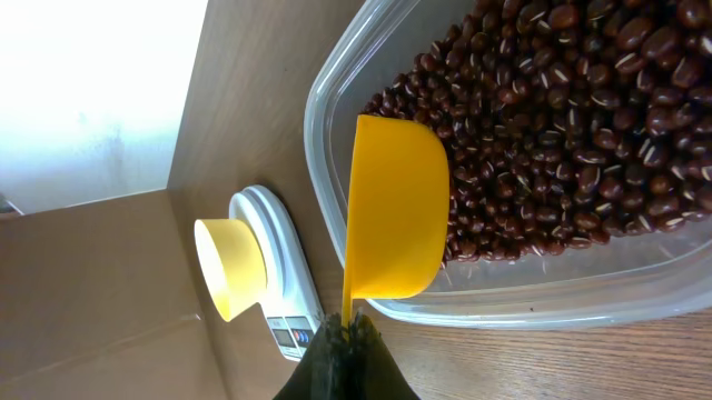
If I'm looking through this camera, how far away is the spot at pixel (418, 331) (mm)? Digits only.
262

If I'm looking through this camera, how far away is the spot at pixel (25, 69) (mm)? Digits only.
493

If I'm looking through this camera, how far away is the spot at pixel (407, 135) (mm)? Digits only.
113

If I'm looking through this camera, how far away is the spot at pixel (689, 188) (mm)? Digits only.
93

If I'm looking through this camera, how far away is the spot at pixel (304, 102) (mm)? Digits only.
330

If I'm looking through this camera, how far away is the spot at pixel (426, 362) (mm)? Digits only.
263

